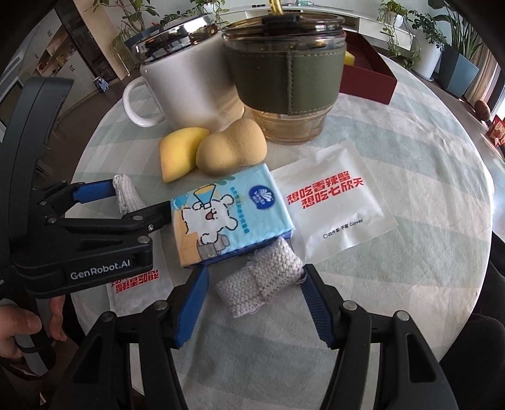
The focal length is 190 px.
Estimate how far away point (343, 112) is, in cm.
17.0
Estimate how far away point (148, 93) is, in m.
0.263
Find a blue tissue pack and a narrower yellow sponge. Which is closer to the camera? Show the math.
Blue tissue pack: at (223, 219), depth: about 11.6 cm
Narrower yellow sponge: at (179, 145), depth: about 13.9 cm
Depths: 11.6 < 13.9
Closer to the camera: blue tissue pack
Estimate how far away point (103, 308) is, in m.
0.131
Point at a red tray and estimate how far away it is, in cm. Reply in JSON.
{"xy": [371, 80], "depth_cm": 15.0}
